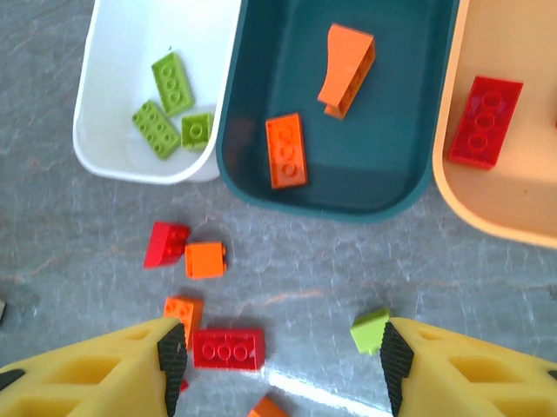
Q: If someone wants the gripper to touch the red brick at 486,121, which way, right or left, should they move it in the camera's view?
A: right
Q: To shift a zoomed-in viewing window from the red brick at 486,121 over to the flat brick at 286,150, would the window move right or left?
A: left
